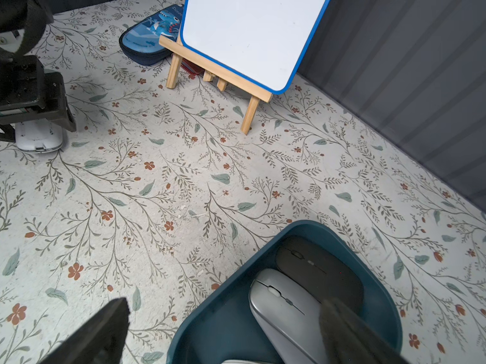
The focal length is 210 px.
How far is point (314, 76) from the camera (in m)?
0.564
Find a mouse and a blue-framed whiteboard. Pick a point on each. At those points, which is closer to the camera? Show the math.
Mouse: pixel (305, 262), depth ~ 27.3 cm
Blue-framed whiteboard: pixel (254, 36), depth ~ 33.2 cm
Compare the depths: 27.3 < 33.2
Closer: mouse
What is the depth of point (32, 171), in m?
0.320
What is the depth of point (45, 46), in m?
0.450
